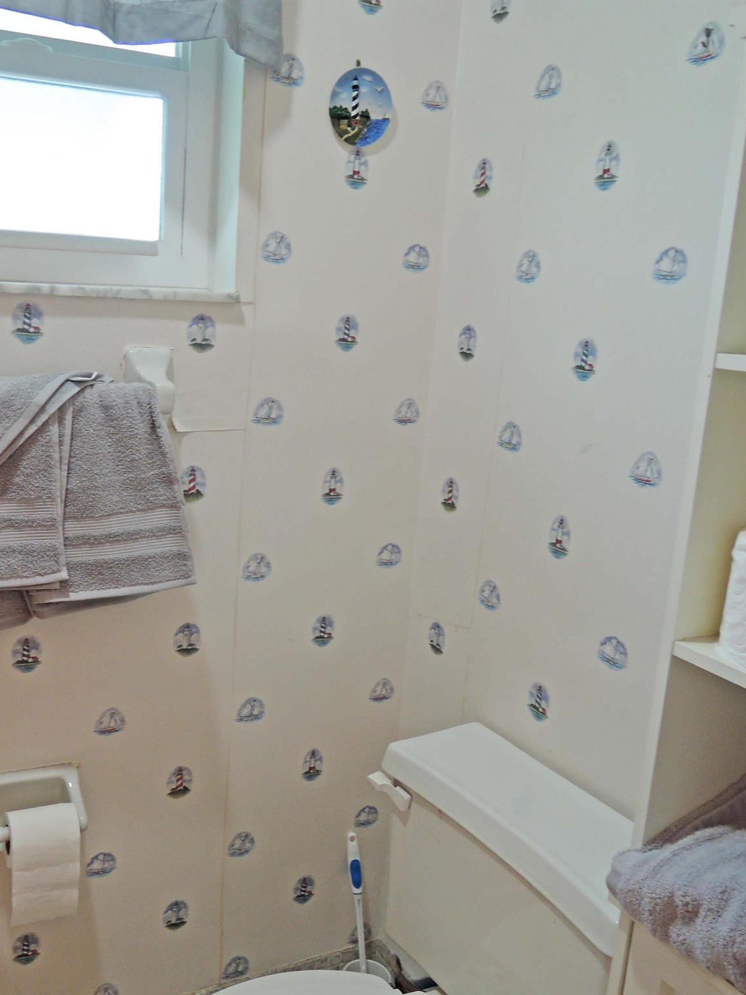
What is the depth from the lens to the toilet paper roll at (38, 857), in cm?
143.0
